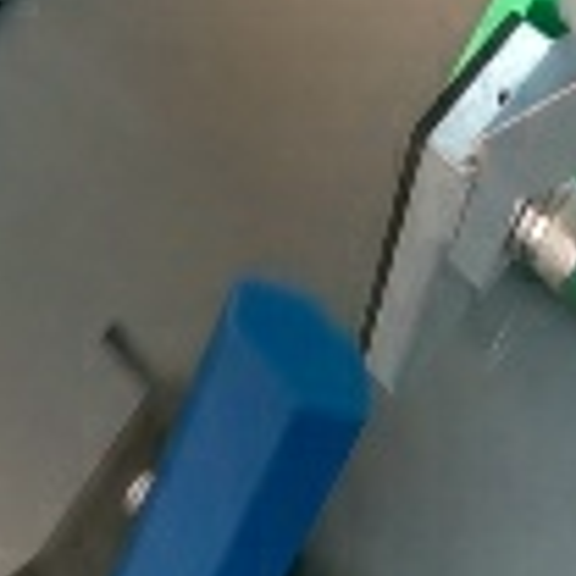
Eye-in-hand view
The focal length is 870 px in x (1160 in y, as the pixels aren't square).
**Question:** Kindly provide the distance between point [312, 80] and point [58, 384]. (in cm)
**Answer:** about 15.5 cm

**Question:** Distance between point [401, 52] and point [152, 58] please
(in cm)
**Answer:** about 11.6 cm

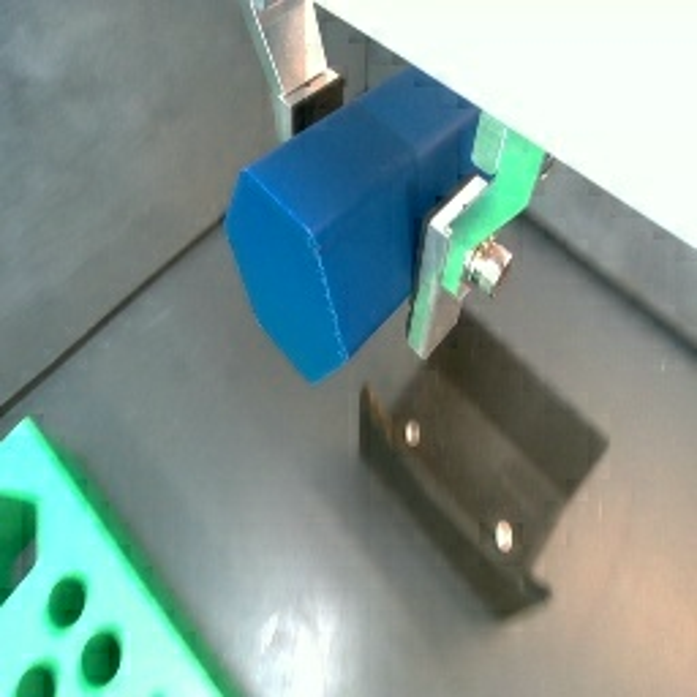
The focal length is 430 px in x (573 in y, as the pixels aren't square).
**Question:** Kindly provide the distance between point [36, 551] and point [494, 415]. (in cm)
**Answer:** about 31.9 cm

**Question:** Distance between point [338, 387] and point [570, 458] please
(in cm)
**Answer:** about 16.2 cm

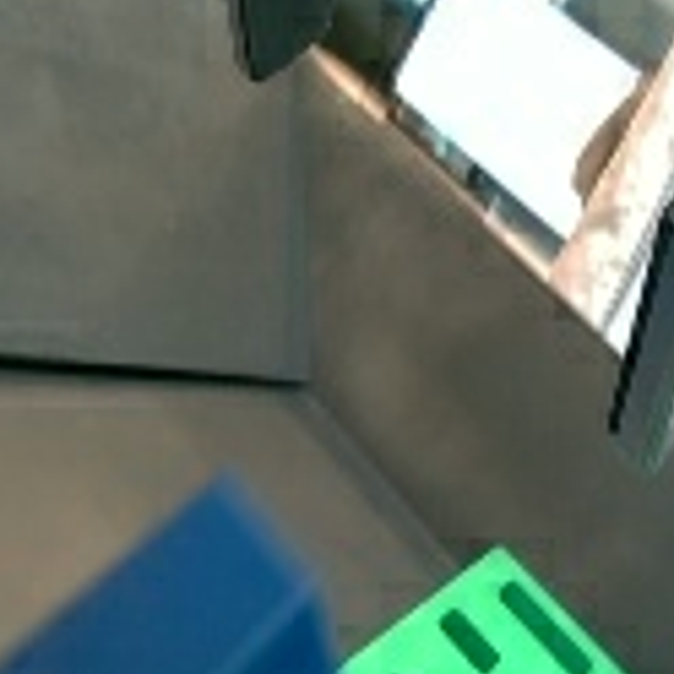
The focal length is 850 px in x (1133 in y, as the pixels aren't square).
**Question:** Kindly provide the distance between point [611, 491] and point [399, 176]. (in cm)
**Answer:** about 22.7 cm

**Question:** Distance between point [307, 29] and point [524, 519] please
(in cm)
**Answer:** about 41.9 cm

